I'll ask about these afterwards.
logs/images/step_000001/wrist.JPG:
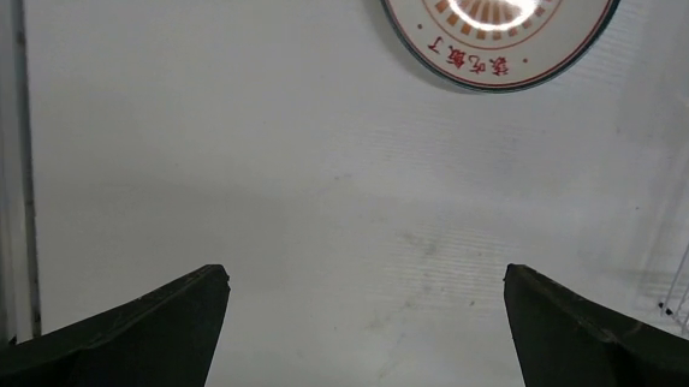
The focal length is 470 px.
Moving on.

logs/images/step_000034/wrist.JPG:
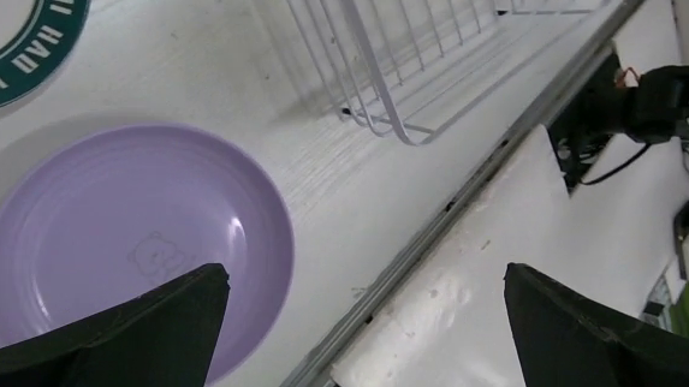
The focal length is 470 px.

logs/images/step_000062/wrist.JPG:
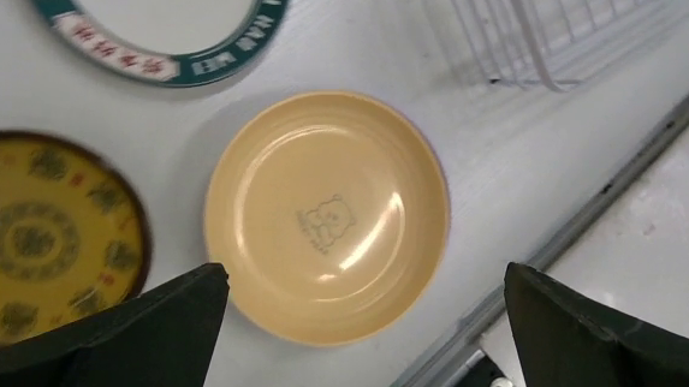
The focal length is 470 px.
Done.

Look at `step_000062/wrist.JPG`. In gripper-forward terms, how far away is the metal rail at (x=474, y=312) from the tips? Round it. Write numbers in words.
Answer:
Fourteen centimetres.
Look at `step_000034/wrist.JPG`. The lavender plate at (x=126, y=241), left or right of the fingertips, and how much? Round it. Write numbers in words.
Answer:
Left by seventeen centimetres.
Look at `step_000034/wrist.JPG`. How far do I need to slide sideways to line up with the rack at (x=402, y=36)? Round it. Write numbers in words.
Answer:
Right by three centimetres.
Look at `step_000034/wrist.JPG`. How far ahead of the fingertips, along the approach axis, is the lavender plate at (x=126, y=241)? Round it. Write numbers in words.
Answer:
Eleven centimetres.
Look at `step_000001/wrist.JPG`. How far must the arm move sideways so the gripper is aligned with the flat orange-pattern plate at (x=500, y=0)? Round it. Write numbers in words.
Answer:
Right by nine centimetres.
